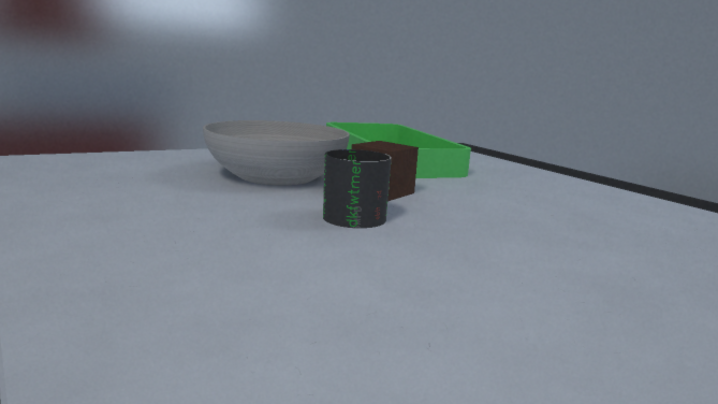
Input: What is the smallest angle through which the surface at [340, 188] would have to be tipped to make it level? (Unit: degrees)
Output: 89 degrees
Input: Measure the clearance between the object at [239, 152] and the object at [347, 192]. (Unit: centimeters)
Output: 6 centimetres
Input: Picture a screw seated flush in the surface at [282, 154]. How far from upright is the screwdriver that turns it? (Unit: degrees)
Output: 75 degrees
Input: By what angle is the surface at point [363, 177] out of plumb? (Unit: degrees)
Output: 1 degree
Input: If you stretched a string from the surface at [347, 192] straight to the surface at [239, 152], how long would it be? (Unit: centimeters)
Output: 14 centimetres
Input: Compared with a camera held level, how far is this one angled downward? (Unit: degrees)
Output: 15 degrees
